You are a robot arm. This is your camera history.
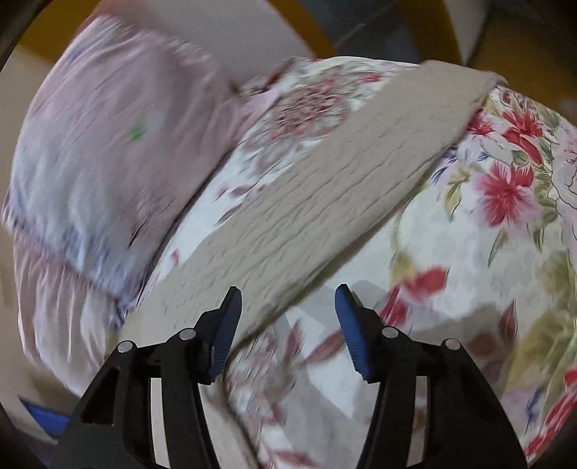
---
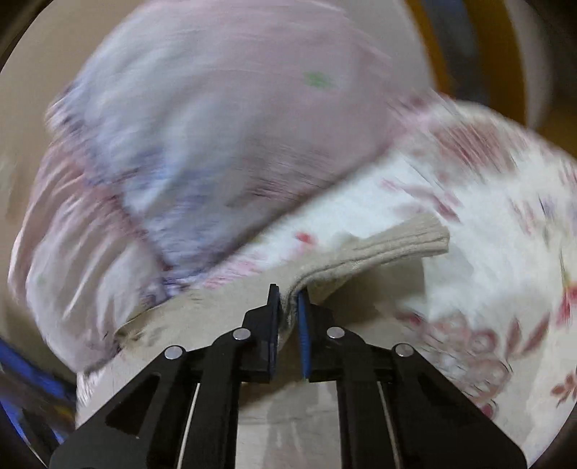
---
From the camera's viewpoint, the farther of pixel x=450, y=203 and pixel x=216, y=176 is pixel x=216, y=176.
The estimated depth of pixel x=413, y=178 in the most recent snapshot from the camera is 19 centimetres.
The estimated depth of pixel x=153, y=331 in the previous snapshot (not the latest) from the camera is 26 centimetres.
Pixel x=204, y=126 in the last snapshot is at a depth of 21 centimetres.
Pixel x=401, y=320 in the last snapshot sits 12 centimetres from the camera.
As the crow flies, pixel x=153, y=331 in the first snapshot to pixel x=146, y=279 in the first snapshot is 12 centimetres.
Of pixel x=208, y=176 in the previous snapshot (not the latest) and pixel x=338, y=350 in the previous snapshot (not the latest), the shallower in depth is pixel x=338, y=350 in the previous snapshot (not the latest).
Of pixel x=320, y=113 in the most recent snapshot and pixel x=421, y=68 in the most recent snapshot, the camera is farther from pixel x=421, y=68 in the most recent snapshot.
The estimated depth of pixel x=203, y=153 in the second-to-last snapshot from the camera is 28 centimetres.
